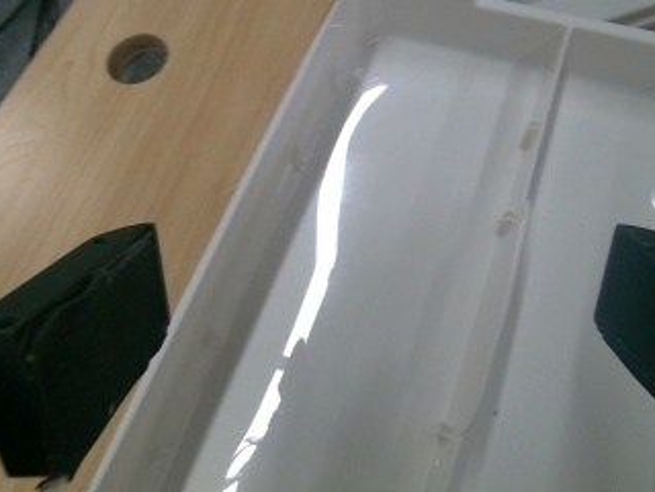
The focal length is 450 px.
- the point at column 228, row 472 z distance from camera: 0.231 m
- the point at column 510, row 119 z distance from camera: 0.279 m
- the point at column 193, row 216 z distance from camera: 0.300 m
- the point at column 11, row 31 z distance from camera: 1.283 m
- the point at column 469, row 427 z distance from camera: 0.232 m
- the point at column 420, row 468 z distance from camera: 0.228 m
